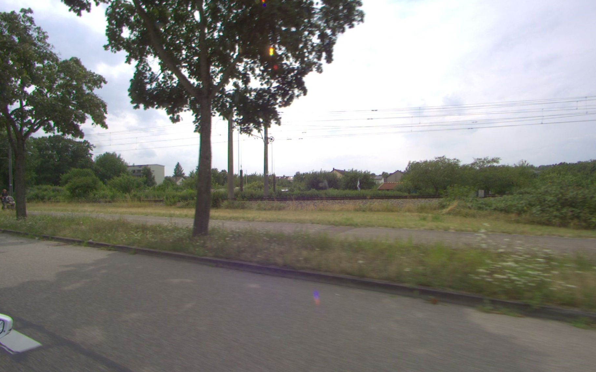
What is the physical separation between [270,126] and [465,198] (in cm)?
1376

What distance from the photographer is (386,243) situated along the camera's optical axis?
7.27 metres

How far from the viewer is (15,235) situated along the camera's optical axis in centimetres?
1202

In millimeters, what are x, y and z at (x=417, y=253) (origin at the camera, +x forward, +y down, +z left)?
(6490, 1317, -2415)

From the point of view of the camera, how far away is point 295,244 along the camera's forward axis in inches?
310

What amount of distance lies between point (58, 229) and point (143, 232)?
355 centimetres

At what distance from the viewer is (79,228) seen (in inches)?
431

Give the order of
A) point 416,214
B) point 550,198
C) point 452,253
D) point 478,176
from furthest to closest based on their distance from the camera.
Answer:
point 478,176
point 416,214
point 550,198
point 452,253

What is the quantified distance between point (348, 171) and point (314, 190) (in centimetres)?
1288

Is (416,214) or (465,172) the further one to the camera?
(465,172)

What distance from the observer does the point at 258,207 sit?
23277 millimetres

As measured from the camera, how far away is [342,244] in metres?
7.98

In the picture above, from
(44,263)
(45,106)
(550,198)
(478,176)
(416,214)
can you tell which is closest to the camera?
(44,263)

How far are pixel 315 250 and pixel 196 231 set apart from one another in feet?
12.3

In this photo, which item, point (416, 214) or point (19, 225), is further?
point (416, 214)

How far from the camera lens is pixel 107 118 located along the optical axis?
18964mm

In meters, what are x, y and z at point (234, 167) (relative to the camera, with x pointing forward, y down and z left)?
(25.00, -1.39, 4.97)

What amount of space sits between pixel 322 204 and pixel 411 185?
66.3ft

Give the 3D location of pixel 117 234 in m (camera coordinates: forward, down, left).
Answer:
(10.20, 1.49, 5.75)

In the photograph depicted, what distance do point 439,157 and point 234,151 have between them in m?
28.7

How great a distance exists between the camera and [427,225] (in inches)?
480

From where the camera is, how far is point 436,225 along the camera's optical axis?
500 inches

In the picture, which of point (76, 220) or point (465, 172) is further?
point (465, 172)
